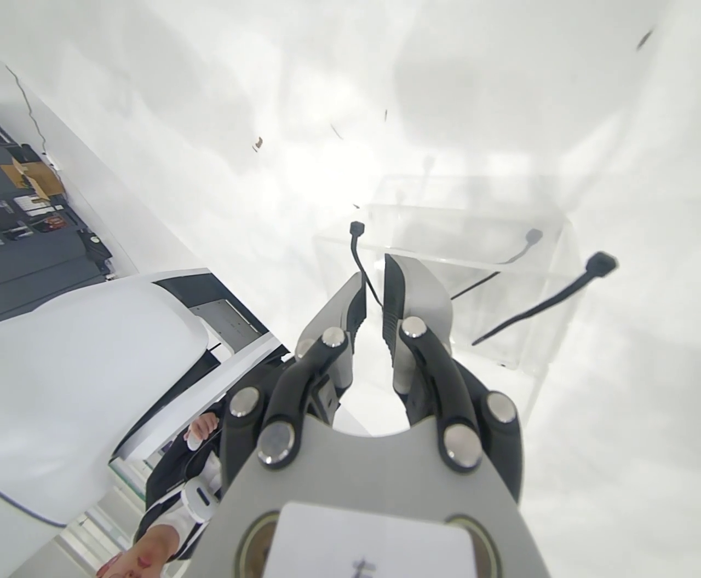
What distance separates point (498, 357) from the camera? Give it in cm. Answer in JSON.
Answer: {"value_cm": 14}
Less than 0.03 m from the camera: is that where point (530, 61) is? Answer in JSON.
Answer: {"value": false}
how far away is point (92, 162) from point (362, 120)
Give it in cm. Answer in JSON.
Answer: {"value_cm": 351}
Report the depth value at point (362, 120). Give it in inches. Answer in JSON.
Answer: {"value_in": 4}
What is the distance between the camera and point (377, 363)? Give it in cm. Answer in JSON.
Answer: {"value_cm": 21}
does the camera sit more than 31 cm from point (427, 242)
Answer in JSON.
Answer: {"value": false}
